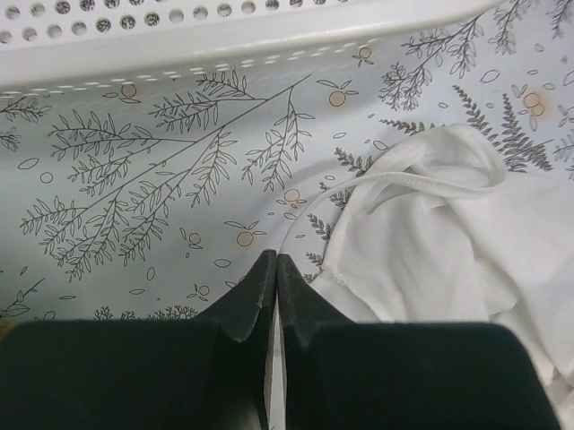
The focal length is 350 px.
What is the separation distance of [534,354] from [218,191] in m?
0.18

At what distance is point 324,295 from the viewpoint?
0.19m

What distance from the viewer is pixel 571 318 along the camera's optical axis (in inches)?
6.31

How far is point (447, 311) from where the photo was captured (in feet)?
0.51

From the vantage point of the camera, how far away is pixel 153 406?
0.03m

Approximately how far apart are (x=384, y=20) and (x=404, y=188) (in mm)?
95

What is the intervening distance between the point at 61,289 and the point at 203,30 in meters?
0.16

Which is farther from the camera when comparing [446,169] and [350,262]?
[350,262]

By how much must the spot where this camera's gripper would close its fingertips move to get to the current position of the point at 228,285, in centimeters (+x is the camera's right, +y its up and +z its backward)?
(-2.6, -1.8, -4.0)

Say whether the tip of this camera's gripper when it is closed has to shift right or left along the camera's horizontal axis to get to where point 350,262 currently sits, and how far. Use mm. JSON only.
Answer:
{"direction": "right", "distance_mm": 39}

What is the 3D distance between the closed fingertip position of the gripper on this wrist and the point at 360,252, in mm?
58

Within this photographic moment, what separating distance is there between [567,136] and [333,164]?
0.427ft

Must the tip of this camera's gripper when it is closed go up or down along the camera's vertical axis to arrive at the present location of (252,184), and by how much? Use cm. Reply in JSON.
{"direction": "up", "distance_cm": 3.6}

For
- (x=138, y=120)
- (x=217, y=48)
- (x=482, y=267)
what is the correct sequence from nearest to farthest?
(x=217, y=48)
(x=482, y=267)
(x=138, y=120)

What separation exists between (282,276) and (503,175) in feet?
0.39

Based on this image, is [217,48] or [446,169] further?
[446,169]

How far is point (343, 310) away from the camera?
191mm

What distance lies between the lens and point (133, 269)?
0.613ft

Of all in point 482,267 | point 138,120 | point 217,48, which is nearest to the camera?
point 217,48

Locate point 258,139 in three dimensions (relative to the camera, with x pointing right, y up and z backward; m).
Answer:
(-0.011, 0.041, -0.184)

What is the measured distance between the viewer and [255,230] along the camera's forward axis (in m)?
0.19

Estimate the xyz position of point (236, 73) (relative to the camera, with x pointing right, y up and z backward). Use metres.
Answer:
(-0.022, 0.075, -0.180)

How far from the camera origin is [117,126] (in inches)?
7.10

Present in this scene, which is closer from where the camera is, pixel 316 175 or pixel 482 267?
pixel 482 267

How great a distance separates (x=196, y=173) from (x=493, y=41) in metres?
0.17

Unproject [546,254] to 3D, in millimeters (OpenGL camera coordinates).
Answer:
(115, -16, -150)

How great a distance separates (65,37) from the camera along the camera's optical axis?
0.557ft
